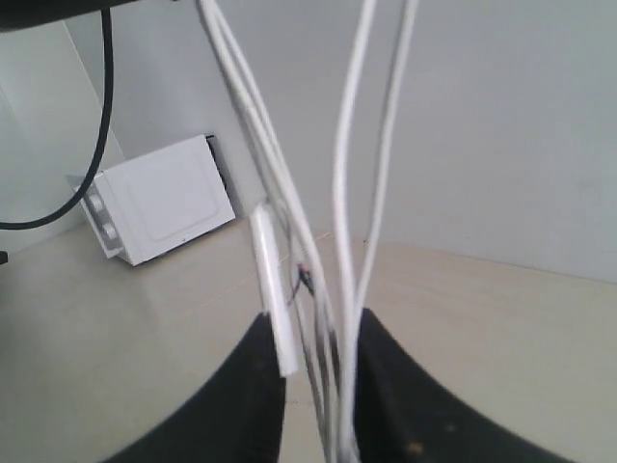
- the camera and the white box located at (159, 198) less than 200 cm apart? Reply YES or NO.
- YES.
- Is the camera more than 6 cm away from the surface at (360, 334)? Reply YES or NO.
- YES.
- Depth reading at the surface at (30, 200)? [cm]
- 173.4 cm.
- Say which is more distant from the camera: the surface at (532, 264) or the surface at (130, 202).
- The surface at (130, 202).
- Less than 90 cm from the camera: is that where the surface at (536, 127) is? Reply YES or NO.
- YES.
